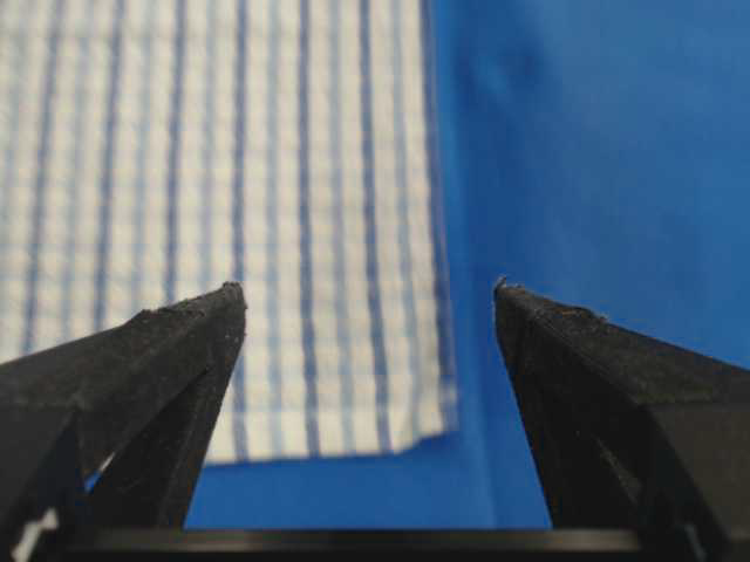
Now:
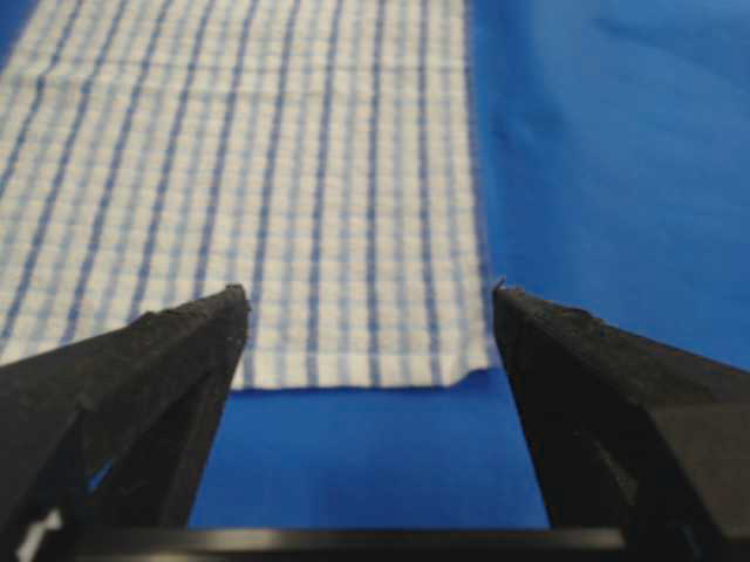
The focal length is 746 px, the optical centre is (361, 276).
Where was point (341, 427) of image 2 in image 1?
[277, 508]
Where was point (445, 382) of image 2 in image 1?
[395, 447]
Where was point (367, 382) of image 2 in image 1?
[304, 450]
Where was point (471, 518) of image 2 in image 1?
out of view
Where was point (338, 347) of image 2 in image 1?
[269, 404]
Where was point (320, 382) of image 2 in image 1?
[250, 453]
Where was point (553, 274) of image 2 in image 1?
hidden
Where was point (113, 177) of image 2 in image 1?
out of view
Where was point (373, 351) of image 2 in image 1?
[310, 408]
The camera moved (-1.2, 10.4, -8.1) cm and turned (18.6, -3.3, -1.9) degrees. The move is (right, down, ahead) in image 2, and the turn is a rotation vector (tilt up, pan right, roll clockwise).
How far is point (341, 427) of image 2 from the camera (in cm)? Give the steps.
Same point in image 1: (277, 508)
Lens distortion: small
Without the rotation = (277, 508) rotated by (-18.6, 3.3, 1.9) degrees = (296, 810)
Parallax in y = 810 - 427 = 383 px
Pixels from centre = 810 - 276 = 534 px
Depth = (focal length * move down - pixels from centre * move ahead) / parallax = (746 * 10.4 - 534 * (-8.1)) / 383 = (7758.4 - (-4325.4)) / 383 = 12083.8 / 383 = 31.6 cm
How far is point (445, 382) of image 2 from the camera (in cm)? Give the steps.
Same point in image 1: (395, 447)
Lens distortion: small
Without the rotation = (395, 447) rotated by (-18.6, 3.3, 1.9) degrees = (436, 737)
Parallax in y = 737 - 382 = 355 px
Pixels from centre = 737 - 276 = 461 px
Depth = (focal length * move down - pixels from centre * move ahead) / parallax = (746 * 10.4 - 461 * (-8.1)) / 355 = (7758.4 - (-3734.1)) / 355 = 11492.5 / 355 = 32.4 cm
